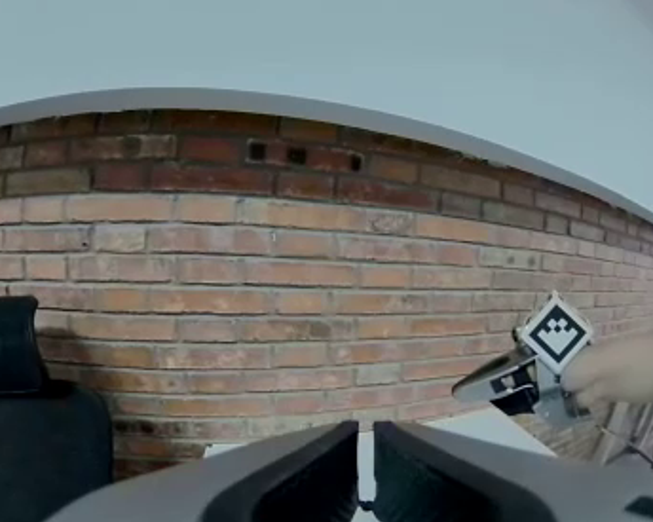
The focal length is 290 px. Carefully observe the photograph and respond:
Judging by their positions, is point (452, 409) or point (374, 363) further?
point (452, 409)

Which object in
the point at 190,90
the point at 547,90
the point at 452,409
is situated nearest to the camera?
the point at 190,90

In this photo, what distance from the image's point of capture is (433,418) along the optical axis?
0.676 m

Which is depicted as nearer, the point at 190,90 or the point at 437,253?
the point at 190,90

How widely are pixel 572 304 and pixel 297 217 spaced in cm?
91.9

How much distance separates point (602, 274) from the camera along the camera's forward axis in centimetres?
77.6

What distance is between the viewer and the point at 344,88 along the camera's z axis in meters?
0.411

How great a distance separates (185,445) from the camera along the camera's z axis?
1.808 feet

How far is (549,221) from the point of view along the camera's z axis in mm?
691

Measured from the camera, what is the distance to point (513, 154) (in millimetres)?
507

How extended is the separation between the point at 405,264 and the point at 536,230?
42.8 cm

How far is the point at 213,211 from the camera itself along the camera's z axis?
0.530 m

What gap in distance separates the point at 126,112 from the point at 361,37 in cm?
45.1

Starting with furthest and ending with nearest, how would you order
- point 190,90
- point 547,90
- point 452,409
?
point 452,409 → point 547,90 → point 190,90

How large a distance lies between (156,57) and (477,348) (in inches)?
35.77

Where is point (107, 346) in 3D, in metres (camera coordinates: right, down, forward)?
(-0.455, 0.166, 0.505)

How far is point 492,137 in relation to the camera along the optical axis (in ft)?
1.542

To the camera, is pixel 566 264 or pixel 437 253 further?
pixel 566 264

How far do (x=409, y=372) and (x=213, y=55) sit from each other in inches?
29.03

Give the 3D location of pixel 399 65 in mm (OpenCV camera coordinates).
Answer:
(115, -329, 423)

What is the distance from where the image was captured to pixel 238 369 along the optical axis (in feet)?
1.850

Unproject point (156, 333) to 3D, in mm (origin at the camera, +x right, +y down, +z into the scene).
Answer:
(-342, 139, 526)

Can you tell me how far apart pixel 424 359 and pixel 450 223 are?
0.339m
